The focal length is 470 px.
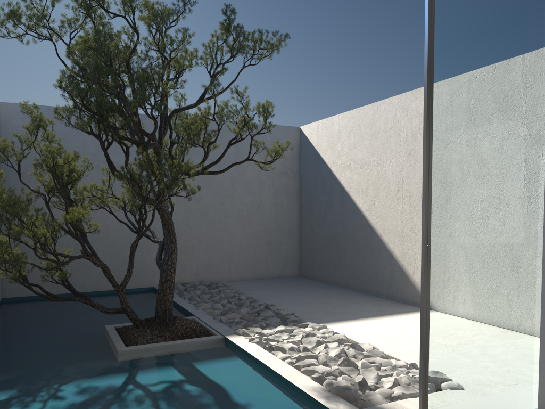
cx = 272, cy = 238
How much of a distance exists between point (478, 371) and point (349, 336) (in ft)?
6.84

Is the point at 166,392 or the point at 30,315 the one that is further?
the point at 30,315

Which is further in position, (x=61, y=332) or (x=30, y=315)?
(x=30, y=315)

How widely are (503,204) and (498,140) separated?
35 cm

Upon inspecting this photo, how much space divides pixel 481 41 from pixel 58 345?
4276mm

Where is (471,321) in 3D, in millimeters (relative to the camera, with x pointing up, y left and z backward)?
(-447, -1068, -2529)

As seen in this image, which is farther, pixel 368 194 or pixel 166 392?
pixel 368 194

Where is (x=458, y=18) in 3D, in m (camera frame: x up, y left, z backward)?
(1.11, -0.94, -2.37)

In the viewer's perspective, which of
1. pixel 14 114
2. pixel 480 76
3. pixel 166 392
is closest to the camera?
pixel 480 76

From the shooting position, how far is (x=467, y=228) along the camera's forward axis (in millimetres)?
2478

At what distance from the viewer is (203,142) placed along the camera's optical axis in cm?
405

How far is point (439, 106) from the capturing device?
92.5 inches

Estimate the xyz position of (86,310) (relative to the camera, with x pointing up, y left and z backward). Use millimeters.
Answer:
(-928, 2398, -6068)

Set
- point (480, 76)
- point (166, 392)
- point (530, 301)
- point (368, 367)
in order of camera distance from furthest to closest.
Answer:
point (368, 367) → point (166, 392) → point (530, 301) → point (480, 76)

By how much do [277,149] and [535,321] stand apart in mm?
2339

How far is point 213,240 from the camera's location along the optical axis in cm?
802

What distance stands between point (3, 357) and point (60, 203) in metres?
1.54

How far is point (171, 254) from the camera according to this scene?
4718 millimetres

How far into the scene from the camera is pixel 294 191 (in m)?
8.65

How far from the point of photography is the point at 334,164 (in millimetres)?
7645

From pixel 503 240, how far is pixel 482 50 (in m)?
1.02

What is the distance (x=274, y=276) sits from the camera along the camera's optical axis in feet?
28.1

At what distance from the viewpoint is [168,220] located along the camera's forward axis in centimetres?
478
